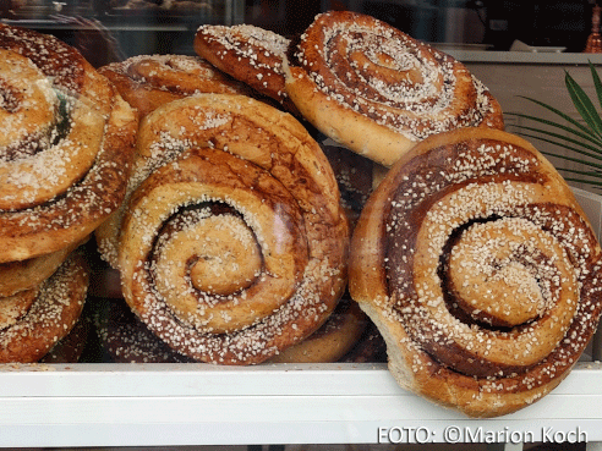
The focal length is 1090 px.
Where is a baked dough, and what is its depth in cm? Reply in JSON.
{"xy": [382, 87], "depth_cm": 107.9}
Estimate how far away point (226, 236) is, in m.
1.01
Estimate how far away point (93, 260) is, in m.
1.06
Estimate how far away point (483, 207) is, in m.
1.02
